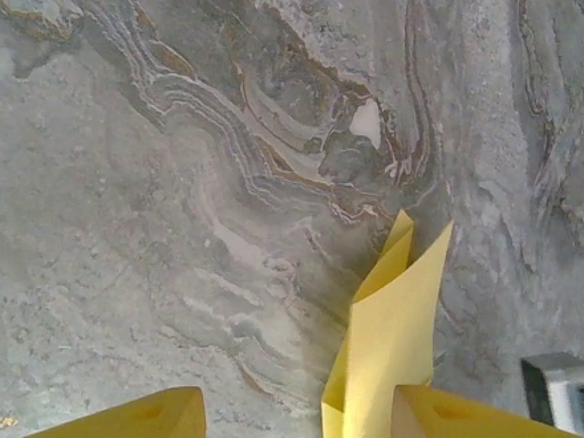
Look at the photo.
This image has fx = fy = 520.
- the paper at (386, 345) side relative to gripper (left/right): right
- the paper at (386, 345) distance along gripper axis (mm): 117
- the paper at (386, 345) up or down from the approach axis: down
